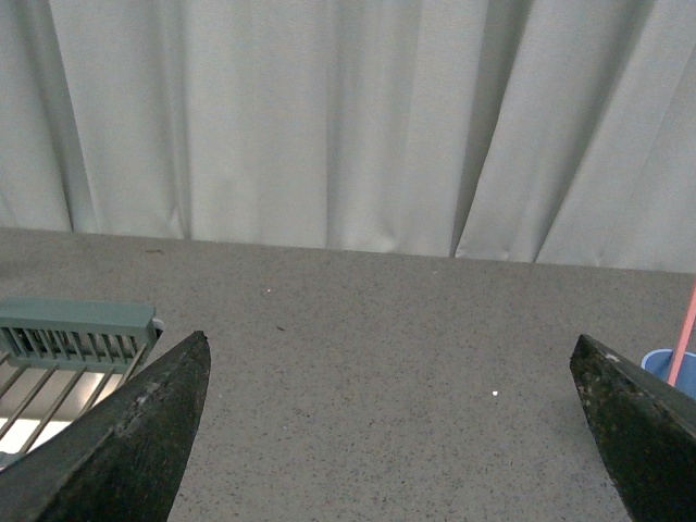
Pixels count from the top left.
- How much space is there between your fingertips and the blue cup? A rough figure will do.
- 351 mm
